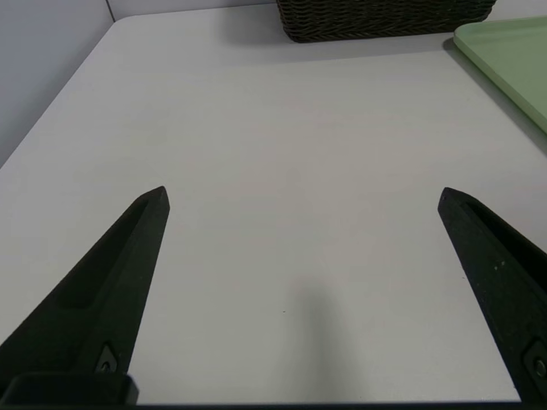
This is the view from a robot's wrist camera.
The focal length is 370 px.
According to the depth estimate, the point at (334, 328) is one hundred eighty-six millimetres from the camera.
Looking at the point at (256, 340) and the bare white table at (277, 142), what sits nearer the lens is the point at (256, 340).
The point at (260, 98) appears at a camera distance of three hundred fifty-six millimetres.
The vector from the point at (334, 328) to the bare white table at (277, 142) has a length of one hundred sixty-six millimetres.
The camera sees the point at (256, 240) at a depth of two hundred thirty-one millimetres.
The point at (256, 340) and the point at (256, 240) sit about sixty-six millimetres from each other.
